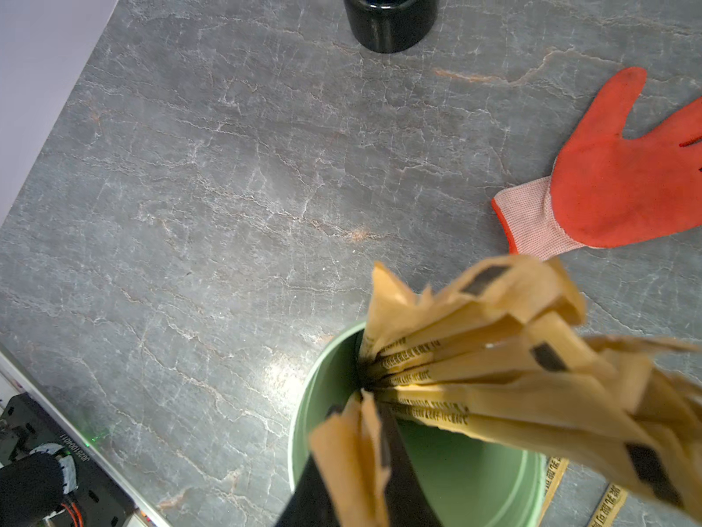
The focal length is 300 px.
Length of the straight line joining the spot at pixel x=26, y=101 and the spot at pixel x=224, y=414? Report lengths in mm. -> 450 mm.
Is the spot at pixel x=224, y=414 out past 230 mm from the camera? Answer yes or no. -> Yes.
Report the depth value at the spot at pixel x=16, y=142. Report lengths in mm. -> 382 mm.
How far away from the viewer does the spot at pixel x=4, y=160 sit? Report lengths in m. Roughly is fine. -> 0.38 m.
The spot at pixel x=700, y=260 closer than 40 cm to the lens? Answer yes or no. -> Yes.
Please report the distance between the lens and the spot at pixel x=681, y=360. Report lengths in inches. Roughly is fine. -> 9 in.
